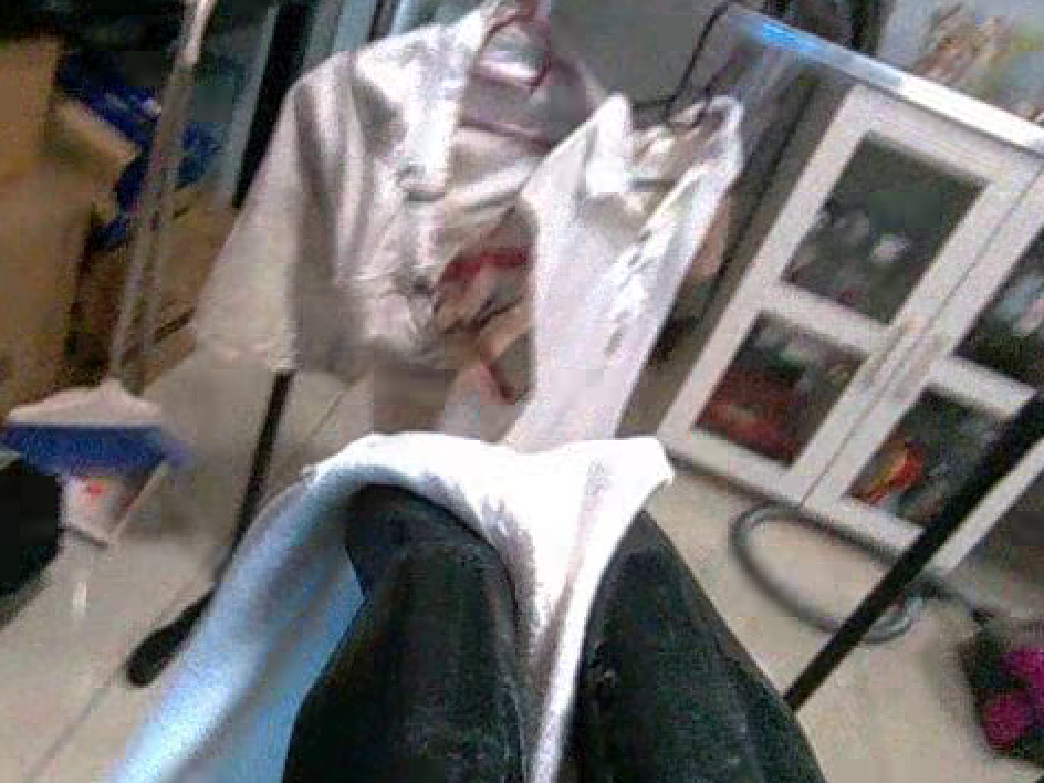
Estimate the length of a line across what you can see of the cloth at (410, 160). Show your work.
Actual size ≈ 39.3 cm
Opposite edges: (298, 368), (497, 1)
Apparent size = √((497 − 298)² + (368 − 1)²) = 417 px
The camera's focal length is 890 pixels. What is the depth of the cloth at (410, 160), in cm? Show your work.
Depth = focal length × actual size ÷ apparent size = 890 × 39.3 ÷ 417 = 83.9 cm
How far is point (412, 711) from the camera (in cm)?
6.1
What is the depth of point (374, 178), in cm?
78.8
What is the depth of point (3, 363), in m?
1.130
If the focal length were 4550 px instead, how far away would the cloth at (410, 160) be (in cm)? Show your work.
Depth = focal length × actual size ÷ apparent size = 4550 × 39.3 ÷ 417 = 428.8 cm
